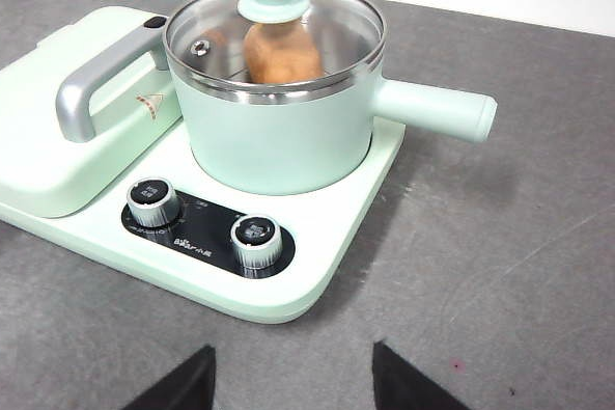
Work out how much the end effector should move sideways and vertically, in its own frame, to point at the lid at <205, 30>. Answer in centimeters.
Left by 7 cm; up by 10 cm.
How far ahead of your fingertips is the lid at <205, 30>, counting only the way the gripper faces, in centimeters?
Around 29 cm.
